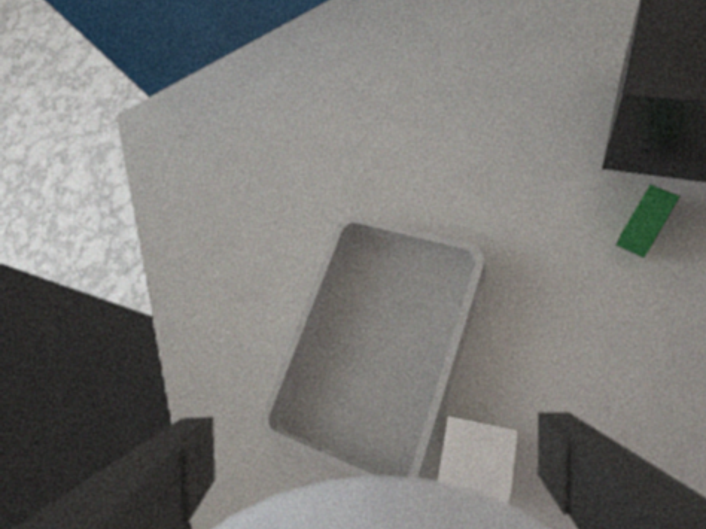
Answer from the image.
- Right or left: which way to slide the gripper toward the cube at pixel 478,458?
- Right.
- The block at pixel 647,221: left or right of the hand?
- Right.
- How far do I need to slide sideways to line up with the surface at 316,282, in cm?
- Left by 4.8 centimetres.
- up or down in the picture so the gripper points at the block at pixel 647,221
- Up.
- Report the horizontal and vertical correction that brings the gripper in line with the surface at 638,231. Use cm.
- Right by 18.8 centimetres, then up by 5.3 centimetres.
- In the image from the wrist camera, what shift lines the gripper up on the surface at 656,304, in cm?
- Right by 20.2 centimetres, then up by 0.1 centimetres.
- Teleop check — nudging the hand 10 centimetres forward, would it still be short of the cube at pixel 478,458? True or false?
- True.
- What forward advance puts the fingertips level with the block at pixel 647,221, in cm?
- 22.5 centimetres.
